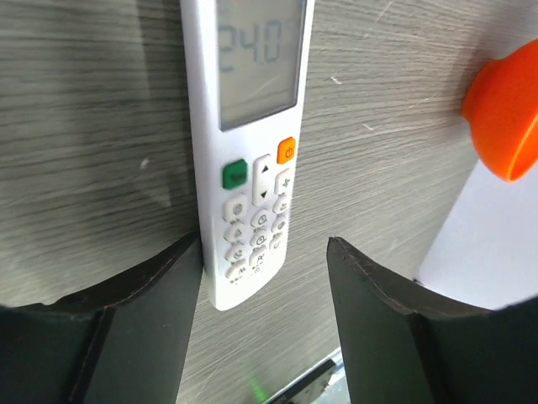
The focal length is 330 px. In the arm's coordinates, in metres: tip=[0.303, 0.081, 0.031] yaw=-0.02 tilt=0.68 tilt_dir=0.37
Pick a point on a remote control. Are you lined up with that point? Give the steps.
Remote control: pixel (251, 143)
Spot straight below the gripper: (264, 241)
Gap right in the image ≈ -0.007 m
Gap up in the image ≈ 0.052 m
Image right, in the arm's axes = (cos(yaw), sin(yaw)) = (cos(-0.02), sin(-0.02)) = (1.000, -0.020)
Image up, in the arm's axes = (-sin(yaw), cos(yaw)) = (0.020, 1.000)
Move = gap right * image right + gap up * image up = -0.007 * (1.000, -0.020) + 0.052 * (0.020, 1.000) = (-0.006, 0.052) m
Goal = tip + move = (0.303, 0.081) + (-0.006, 0.052) = (0.297, 0.133) m
Length of the move = sqrt((-0.006)^2 + 0.052^2) = 0.052 m
Lined up (within 0.02 m)? 0.052 >= 0.02, so no
